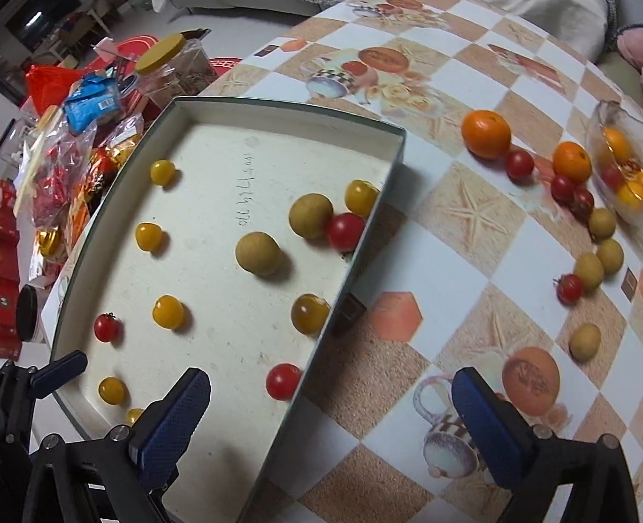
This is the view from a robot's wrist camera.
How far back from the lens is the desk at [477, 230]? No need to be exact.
Approximately 17 cm.

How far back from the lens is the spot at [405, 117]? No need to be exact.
Approximately 20 cm.

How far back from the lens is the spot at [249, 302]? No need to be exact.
Approximately 18 cm.

